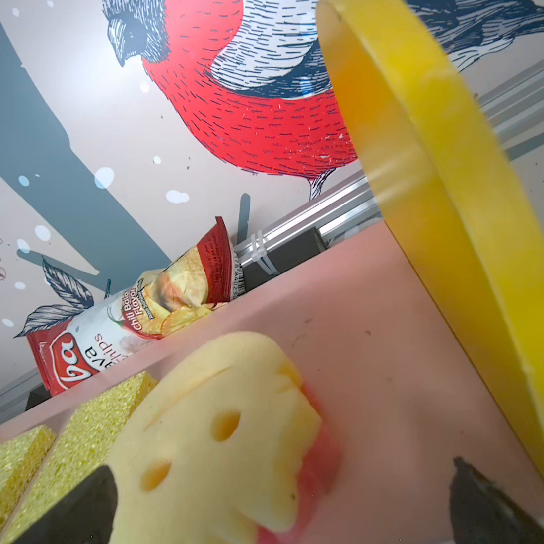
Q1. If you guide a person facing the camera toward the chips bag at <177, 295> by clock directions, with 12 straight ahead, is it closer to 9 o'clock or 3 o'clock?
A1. 3 o'clock

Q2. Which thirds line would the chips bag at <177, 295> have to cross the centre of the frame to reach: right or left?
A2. right

